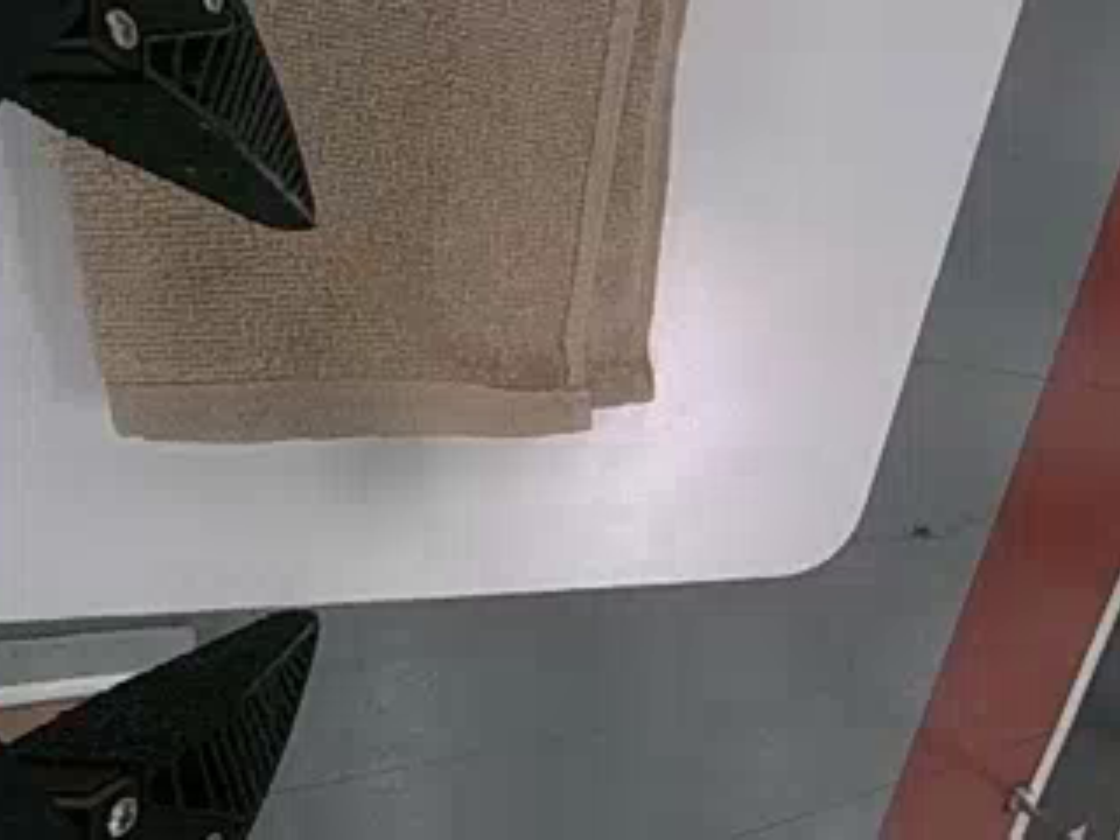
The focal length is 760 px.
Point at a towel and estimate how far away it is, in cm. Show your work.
Location: (407, 323)
Edge pixels: (75, 220), (659, 220)
Span in pixels = 659 - 75 = 584 px
Physical span ≈ 16.9 cm
Distance = focal length × physical span / span in pixels = 760 × 16.9 / 584 = 22.0 cm
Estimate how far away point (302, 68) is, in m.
0.201
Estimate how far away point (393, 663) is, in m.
1.220
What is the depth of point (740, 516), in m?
0.345
